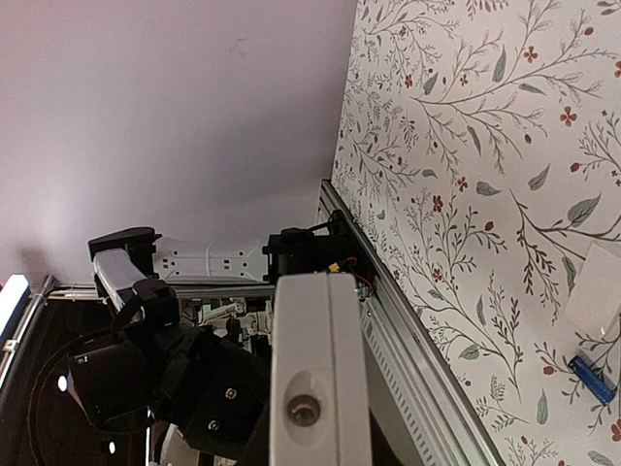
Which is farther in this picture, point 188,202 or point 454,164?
point 188,202

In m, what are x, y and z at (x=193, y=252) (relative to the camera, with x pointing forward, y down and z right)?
(0.502, 0.033, -0.188)

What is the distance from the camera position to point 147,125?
0.59 meters

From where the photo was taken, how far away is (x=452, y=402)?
0.30m

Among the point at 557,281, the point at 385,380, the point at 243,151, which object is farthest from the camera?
the point at 243,151

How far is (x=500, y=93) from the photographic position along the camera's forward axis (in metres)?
0.23

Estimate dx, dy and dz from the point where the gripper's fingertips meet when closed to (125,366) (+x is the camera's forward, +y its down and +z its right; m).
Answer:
(0.112, 0.047, -0.140)

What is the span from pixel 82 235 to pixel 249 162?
450 mm

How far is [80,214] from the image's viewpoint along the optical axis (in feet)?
2.11

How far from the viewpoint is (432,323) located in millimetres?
348

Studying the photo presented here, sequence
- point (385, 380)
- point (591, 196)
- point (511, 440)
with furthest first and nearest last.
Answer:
1. point (385, 380)
2. point (511, 440)
3. point (591, 196)

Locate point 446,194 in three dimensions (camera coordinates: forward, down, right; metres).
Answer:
(0.322, -0.038, 0.139)

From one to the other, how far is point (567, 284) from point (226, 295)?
2.527ft

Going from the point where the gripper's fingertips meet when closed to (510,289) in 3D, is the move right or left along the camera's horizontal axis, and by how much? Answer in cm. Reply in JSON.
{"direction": "right", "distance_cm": 16.2}

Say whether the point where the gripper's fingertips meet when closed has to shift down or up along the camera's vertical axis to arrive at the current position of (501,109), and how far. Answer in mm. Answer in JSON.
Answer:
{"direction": "up", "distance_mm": 157}

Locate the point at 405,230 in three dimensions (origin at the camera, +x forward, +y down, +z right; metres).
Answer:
(0.408, -0.002, 0.117)

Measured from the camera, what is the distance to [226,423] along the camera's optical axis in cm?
15.5

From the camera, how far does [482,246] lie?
0.893 ft

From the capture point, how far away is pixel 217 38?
53.3 cm

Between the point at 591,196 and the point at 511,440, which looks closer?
the point at 591,196

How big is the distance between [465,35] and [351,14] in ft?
1.24

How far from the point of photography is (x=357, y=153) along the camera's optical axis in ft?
1.81

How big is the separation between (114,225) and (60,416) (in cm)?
384.7

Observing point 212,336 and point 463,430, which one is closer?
point 212,336

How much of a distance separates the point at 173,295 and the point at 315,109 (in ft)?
1.62

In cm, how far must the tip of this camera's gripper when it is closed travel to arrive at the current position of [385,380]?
41.2

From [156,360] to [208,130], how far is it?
50.8 cm
